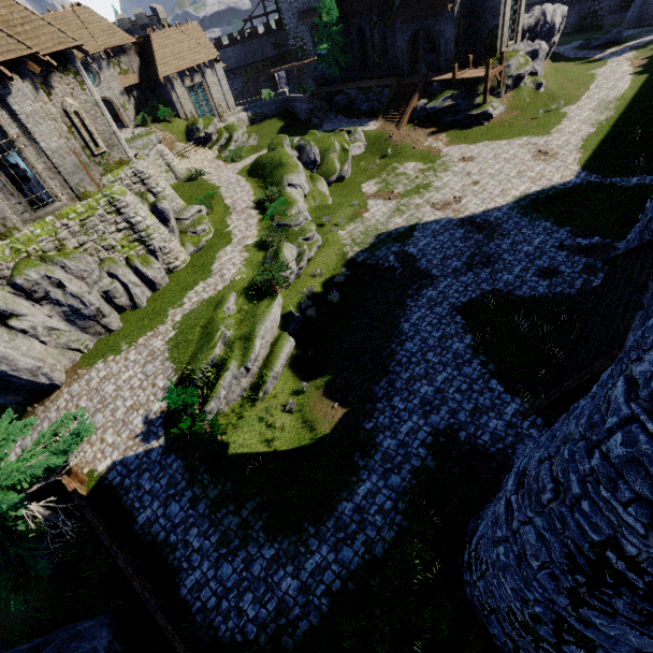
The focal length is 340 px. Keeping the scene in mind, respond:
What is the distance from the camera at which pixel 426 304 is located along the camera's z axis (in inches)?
696

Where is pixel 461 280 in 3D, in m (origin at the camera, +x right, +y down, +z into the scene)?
(7.22, -2.43, 18.43)

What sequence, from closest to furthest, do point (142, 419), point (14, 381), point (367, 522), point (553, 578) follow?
point (553, 578)
point (367, 522)
point (142, 419)
point (14, 381)

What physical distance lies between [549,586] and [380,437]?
8.09 meters

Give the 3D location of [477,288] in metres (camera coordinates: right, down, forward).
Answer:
(7.80, -1.96, 17.78)

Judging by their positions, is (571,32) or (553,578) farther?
(571,32)

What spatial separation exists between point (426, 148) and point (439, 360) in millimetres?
24399

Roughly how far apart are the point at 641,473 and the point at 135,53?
47.3 m

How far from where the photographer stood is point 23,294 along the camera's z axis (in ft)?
52.3

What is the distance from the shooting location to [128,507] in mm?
12349

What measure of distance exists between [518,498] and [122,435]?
46.2 ft

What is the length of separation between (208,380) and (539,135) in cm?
3196

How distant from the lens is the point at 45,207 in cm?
1691

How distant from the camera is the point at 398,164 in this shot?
3045 centimetres

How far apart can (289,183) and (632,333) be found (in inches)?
879

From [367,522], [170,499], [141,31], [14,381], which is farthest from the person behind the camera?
[141,31]

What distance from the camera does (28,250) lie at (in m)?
16.4

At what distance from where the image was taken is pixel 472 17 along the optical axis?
32754mm

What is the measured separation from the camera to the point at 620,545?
3800mm

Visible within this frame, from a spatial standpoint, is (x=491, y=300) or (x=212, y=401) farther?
(x=491, y=300)

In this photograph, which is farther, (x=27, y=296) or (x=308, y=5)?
(x=308, y=5)

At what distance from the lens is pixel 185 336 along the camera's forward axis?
16.4 metres

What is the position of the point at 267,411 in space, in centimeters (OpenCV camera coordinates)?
(-246, 360, 1439)
